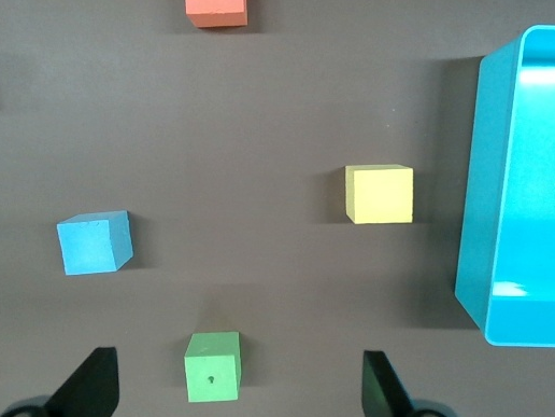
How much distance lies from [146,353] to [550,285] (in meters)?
0.538

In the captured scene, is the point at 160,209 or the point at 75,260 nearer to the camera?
the point at 75,260

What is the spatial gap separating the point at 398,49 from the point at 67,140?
412 millimetres

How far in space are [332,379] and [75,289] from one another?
14.30 inches

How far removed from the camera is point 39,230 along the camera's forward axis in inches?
20.62

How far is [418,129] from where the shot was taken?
1.650 feet

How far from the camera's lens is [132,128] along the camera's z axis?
0.500 m

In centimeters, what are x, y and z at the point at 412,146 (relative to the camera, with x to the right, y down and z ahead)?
(16.4, -7.6, 50.7)

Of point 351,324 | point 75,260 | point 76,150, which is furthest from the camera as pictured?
point 351,324

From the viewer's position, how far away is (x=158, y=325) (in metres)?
0.549

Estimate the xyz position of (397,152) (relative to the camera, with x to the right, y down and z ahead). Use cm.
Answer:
(14.6, -6.8, 50.8)

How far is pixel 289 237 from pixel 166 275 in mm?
167

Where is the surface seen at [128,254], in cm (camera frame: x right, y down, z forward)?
(-18.5, 5.8, 51.4)

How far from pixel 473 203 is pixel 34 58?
1.789 feet

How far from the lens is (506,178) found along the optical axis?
0.410 metres

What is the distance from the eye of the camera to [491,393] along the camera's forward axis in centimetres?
57.1

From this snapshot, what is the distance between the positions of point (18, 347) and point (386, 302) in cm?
49.7

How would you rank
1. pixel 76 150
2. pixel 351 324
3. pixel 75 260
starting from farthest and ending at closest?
pixel 351 324
pixel 76 150
pixel 75 260

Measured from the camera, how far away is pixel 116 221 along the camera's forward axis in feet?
1.592

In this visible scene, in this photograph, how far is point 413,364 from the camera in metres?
0.562

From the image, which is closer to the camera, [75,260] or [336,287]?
[75,260]

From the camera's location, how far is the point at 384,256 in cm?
53.3

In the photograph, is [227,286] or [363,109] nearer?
[363,109]
